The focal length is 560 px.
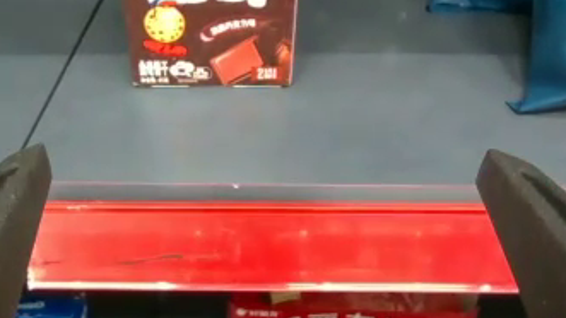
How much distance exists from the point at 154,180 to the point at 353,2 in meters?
0.260

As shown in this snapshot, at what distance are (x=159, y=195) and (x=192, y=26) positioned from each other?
109 mm

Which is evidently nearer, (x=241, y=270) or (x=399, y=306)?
(x=241, y=270)

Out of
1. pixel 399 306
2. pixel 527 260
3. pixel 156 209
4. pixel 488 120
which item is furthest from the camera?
pixel 399 306

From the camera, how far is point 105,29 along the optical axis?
15.51 inches

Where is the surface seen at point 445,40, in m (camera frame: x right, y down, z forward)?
(0.109, -0.080, 0.394)

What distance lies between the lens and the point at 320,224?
252 mm

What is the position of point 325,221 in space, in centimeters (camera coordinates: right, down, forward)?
(1.9, 2.8, 25.2)

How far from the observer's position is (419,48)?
15.06 inches

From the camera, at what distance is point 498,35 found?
40.3 centimetres

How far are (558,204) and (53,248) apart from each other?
20.9 centimetres

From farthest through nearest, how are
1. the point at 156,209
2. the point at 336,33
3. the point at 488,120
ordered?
the point at 336,33, the point at 488,120, the point at 156,209

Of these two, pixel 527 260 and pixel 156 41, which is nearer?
pixel 527 260

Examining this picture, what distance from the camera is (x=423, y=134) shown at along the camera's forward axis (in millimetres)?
296

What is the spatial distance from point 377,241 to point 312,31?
193 millimetres

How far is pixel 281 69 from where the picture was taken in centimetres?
32.9

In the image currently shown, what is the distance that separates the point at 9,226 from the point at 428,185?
19.9cm

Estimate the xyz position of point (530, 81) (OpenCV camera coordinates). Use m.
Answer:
(0.139, -0.044, 0.333)

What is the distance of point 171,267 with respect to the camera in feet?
0.825

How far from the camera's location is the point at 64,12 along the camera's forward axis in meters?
0.419

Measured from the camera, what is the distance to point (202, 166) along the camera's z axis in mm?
265

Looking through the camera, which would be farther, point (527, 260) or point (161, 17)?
point (161, 17)

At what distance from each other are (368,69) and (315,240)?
0.142 meters
